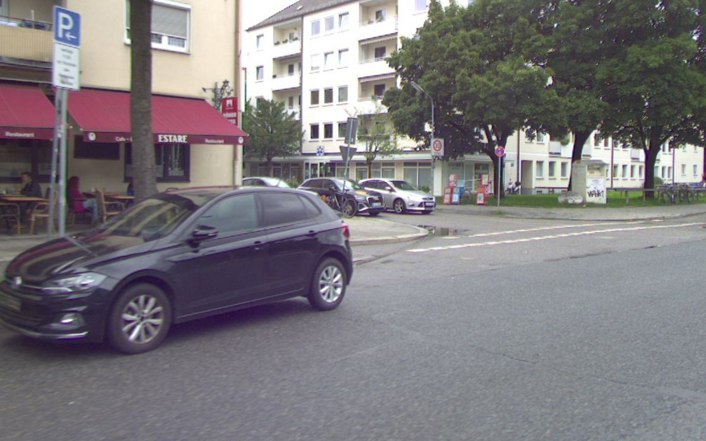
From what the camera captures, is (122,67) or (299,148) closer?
(122,67)

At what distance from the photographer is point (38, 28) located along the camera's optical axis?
14090mm

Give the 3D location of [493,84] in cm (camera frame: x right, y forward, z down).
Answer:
(642, 2878, -599)

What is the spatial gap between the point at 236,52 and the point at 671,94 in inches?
824

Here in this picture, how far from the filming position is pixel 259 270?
21.5 ft

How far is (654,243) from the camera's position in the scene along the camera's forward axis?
15986 millimetres

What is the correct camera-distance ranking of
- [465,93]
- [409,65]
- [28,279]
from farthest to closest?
[409,65], [465,93], [28,279]

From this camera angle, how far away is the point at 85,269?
17.2 ft

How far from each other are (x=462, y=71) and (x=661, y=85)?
29.5 feet

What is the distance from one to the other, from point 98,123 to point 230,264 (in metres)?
8.90

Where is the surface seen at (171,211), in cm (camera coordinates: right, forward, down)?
(-197, 671, -9)

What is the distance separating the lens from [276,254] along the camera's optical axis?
6.66m

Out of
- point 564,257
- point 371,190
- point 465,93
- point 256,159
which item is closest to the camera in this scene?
point 564,257

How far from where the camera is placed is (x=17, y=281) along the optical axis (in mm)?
5417

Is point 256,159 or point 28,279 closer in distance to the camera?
point 28,279

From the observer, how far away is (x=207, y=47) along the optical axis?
1770 centimetres

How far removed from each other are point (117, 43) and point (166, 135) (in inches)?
131

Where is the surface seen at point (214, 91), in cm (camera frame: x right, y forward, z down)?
(-407, 1794, -364)

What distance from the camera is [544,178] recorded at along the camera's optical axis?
54772 millimetres

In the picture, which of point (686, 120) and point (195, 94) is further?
point (686, 120)

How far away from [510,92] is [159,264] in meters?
25.7

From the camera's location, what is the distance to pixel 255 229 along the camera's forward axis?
6.50 meters

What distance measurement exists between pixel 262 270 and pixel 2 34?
426 inches
